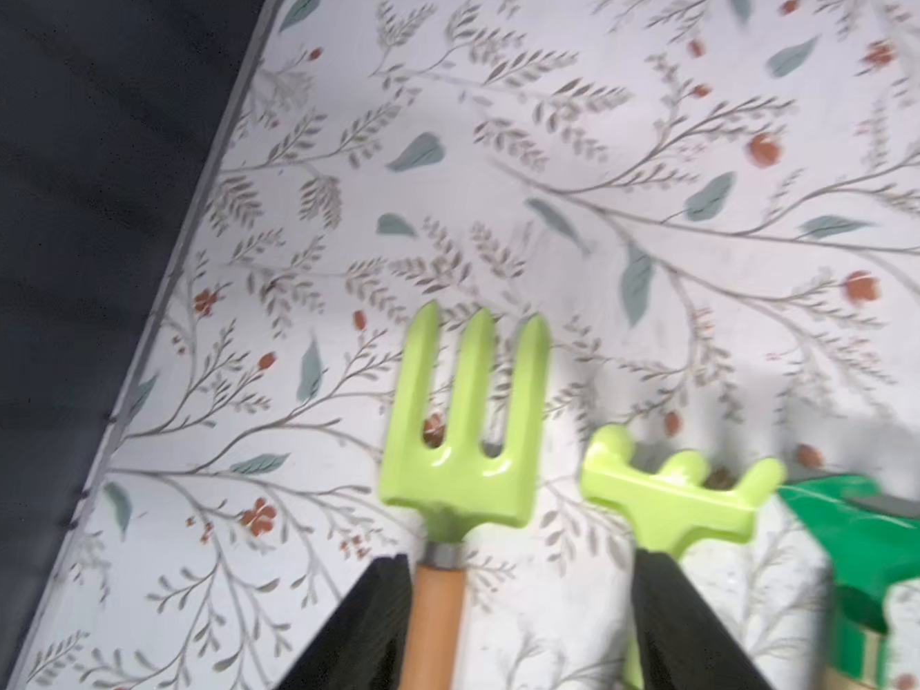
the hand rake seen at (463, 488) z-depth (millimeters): 205
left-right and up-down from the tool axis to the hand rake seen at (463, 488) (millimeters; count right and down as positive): (-23, 69)
